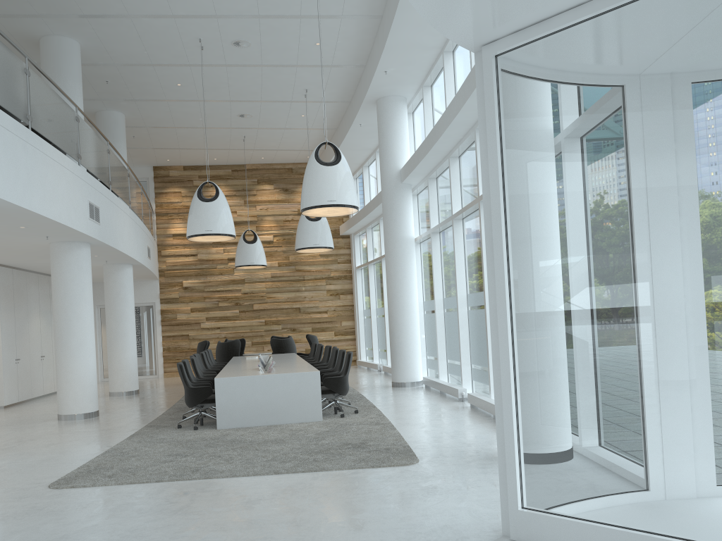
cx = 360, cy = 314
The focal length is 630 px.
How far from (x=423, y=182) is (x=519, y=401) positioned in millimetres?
9573

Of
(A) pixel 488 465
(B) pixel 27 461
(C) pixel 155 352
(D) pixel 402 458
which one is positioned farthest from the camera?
(C) pixel 155 352

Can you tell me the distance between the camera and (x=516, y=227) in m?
3.86

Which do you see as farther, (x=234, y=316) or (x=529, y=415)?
(x=234, y=316)

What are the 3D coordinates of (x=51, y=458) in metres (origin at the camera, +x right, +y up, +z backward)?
(-3.70, -1.73, -7.47)

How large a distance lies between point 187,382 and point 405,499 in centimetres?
493

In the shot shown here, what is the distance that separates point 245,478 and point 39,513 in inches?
68.1

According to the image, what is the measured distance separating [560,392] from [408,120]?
1148 cm

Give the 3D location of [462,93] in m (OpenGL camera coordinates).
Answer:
(1.39, 3.01, -8.53)

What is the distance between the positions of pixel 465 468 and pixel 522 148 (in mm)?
3191

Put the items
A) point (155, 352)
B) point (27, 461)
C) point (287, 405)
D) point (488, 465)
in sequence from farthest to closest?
1. point (155, 352)
2. point (287, 405)
3. point (27, 461)
4. point (488, 465)

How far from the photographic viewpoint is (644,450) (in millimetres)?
3351

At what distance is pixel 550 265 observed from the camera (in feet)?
12.2

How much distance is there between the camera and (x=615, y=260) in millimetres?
3433

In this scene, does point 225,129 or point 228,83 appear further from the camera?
point 225,129

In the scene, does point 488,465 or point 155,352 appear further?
point 155,352

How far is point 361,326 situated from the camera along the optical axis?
20.2 m

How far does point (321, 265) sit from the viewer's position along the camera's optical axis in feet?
66.8

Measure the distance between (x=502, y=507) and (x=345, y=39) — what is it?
10.0 m

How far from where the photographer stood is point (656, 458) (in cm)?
331

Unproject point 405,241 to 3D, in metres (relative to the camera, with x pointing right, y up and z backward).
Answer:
(0.94, 1.51, -13.15)

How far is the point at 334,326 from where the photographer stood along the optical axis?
2040cm

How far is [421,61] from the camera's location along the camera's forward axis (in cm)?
1152
